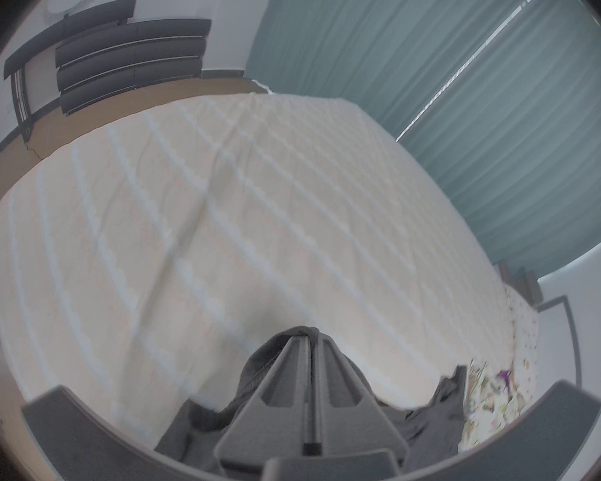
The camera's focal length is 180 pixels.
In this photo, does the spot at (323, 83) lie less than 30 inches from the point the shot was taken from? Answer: no
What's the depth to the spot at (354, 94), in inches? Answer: 42.9 inches
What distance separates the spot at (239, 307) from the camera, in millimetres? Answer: 189 millimetres
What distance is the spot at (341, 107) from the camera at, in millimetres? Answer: 726 millimetres
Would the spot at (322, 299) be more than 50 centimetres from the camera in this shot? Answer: no
